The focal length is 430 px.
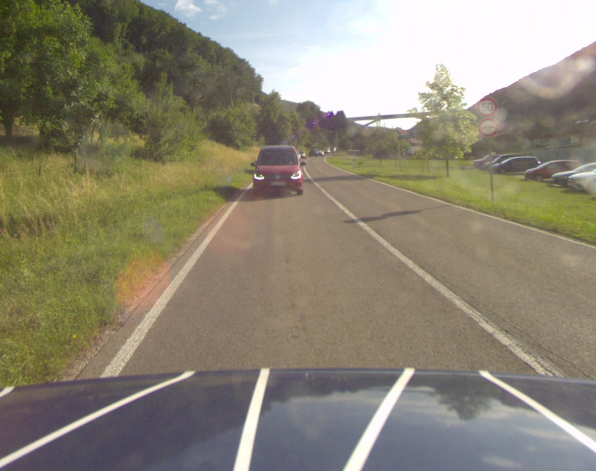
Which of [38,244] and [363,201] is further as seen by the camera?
[363,201]

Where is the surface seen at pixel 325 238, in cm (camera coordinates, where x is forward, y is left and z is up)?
(844, -49, -2)

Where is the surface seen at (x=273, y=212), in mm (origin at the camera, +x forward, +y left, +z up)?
(11785, 735, 654)

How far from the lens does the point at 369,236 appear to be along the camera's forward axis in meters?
8.48

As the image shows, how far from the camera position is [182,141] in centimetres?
2635

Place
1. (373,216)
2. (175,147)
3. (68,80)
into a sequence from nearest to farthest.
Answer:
1. (373,216)
2. (68,80)
3. (175,147)

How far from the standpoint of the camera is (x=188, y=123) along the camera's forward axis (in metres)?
26.9

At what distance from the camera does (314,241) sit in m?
8.18

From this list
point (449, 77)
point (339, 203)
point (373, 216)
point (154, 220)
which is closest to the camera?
point (154, 220)

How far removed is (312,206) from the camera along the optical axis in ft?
42.3

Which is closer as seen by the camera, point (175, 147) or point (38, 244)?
point (38, 244)

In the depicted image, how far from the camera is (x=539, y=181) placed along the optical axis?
3258 cm

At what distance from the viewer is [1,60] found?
1526 centimetres

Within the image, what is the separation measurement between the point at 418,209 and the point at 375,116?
164 feet

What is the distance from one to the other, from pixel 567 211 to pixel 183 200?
39.1 feet

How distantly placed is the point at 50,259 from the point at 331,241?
15.5 feet

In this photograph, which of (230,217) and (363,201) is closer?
(230,217)

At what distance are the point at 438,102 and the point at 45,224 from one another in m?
27.1

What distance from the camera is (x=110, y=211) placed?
8.96 metres

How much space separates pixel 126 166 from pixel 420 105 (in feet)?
68.6

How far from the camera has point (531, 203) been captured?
50.6 feet

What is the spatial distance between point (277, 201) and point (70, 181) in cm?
708

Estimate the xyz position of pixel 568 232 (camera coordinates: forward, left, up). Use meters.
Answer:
(8.90, -5.21, 0.12)
